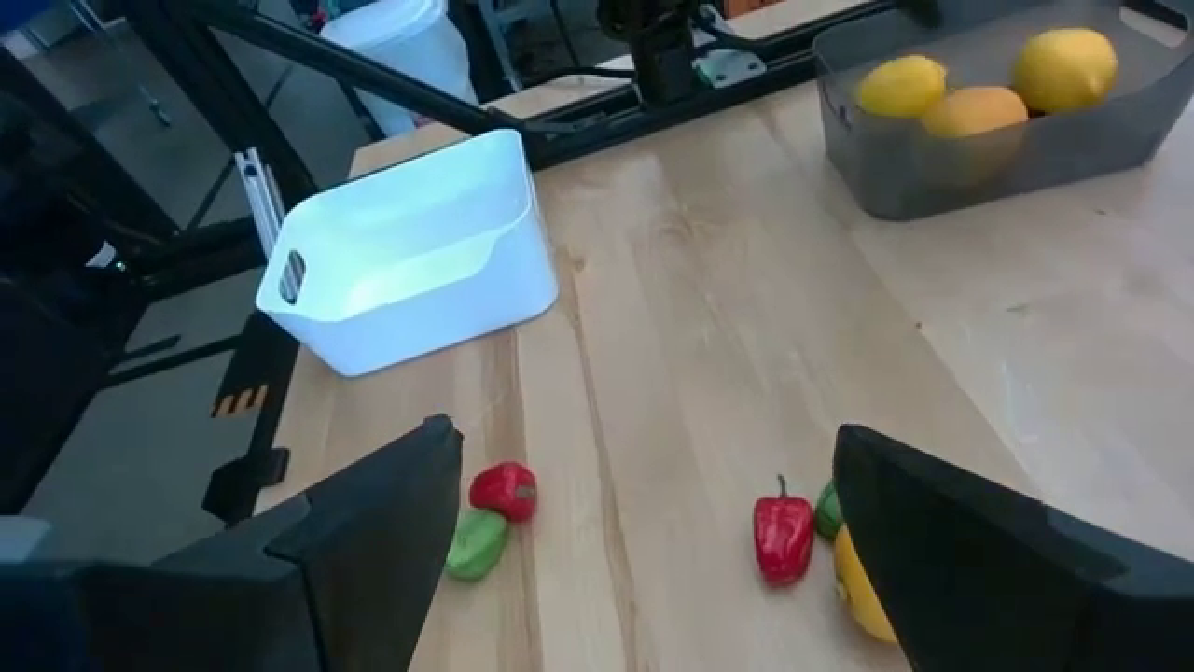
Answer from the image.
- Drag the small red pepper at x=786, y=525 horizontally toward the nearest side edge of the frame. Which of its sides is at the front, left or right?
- Right
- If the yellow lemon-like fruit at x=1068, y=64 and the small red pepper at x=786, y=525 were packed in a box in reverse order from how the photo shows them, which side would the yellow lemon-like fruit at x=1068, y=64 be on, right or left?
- Left
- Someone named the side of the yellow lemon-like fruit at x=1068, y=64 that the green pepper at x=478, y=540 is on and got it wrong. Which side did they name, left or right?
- Right
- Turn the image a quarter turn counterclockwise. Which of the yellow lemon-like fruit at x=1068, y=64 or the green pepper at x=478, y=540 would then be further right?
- The green pepper
